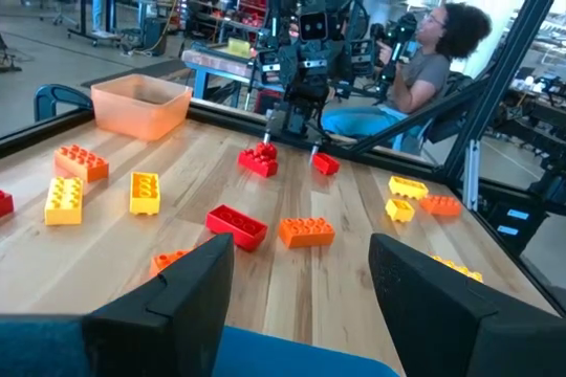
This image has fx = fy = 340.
[request] how far ahead along the gripper direction is the orange two-by-four block at (x=308, y=231)
Measure in cm.
[reply] 27.1 cm.
[request] How far does the hand need to go straight ahead to be even with the yellow block at (x=63, y=199) (cm)?
[reply] 22.9 cm.
[request] so is the yellow block at (x=63, y=199) left of the tool tip or what
True or false?
[reply] True.
